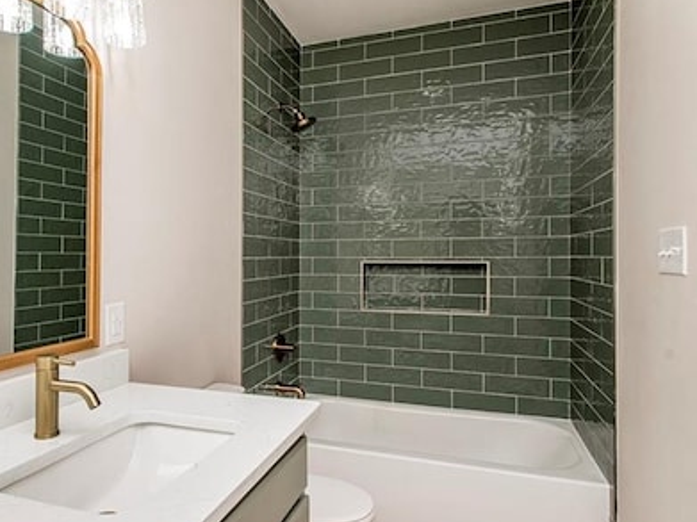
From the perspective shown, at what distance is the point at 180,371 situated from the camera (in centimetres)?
193

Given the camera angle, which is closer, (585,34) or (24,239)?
(24,239)

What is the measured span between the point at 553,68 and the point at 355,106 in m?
1.05

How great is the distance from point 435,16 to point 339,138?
0.83m

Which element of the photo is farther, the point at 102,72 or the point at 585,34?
the point at 585,34

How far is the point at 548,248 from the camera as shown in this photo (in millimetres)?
3026

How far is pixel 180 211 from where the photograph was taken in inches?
75.7

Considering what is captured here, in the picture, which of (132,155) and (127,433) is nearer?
(127,433)

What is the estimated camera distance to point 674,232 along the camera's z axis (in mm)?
1488

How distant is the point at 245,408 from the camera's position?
127cm

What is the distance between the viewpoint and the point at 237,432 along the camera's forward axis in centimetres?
114

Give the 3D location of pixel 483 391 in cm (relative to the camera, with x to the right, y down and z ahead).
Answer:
(71, 70, 310)

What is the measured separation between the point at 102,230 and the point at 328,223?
190cm

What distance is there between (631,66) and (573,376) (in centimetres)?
166

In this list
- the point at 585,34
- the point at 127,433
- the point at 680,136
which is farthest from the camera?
the point at 585,34

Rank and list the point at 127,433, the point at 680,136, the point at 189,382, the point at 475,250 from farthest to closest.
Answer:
the point at 475,250 > the point at 189,382 > the point at 680,136 > the point at 127,433

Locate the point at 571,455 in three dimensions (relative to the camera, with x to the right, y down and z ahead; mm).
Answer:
(970, 863, 2637)

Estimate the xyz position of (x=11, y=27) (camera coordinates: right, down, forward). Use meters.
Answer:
(-0.80, -0.55, 1.18)

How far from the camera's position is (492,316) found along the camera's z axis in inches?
122

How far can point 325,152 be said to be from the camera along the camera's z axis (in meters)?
3.29

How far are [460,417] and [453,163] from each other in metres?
1.37

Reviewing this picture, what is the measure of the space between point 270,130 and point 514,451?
6.80 feet

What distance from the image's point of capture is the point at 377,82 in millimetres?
3218
